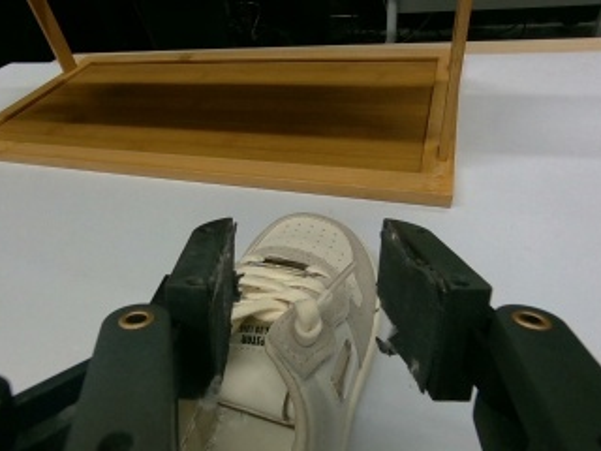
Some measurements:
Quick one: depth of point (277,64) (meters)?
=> 0.431 meters.
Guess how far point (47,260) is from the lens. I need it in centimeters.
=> 25.4 centimeters.
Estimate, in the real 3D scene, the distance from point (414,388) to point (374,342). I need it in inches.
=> 1.0 inches.
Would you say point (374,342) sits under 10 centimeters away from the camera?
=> No.
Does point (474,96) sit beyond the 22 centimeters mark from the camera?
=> Yes.
